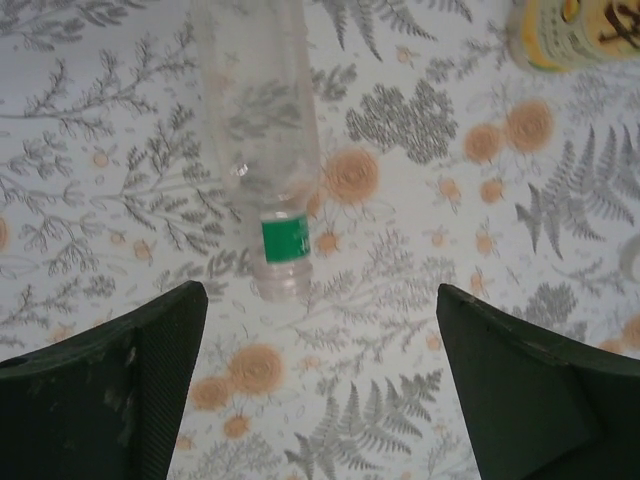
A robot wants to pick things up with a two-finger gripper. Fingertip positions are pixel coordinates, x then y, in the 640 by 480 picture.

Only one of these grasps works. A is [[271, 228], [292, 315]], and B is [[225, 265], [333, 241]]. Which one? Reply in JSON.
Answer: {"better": "B", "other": "finger_hits_object"}

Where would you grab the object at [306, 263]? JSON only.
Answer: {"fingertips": [[236, 246], [321, 239]]}

